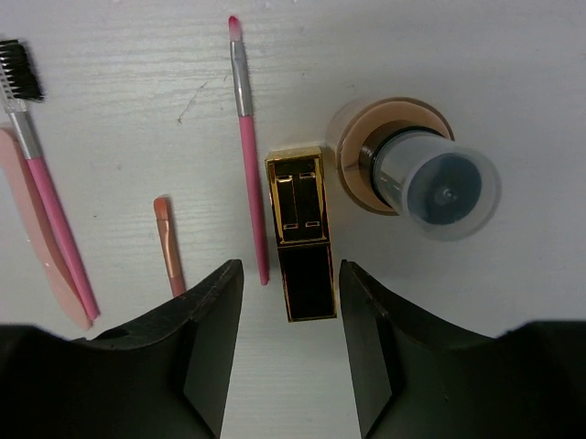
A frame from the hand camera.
Work out how far the point at (200, 102) is from the camera's viewpoint.
15.4 centimetres.
What's the distance between the point at (303, 18) and the point at (378, 54)?
3.3 centimetres.
Let me know the depth of the point at (261, 192).
16.5 centimetres.
Straight-line distance, the point at (261, 192) to the point at (511, 148)?
11.2 centimetres.
camera to the point at (378, 54) distance pls
14.6 centimetres.
Which of the point at (511, 148) and the point at (200, 364) is at the greater distance from the camera?
The point at (511, 148).
